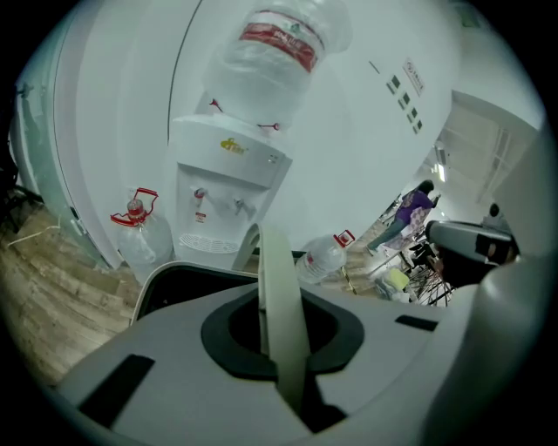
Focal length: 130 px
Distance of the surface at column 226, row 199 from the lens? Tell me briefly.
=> Close to 360 millimeters.
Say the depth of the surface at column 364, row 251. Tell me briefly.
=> Its depth is about 1919 millimeters.
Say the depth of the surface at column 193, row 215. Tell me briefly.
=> It's 376 millimeters away.
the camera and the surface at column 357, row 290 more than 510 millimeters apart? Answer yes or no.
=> yes
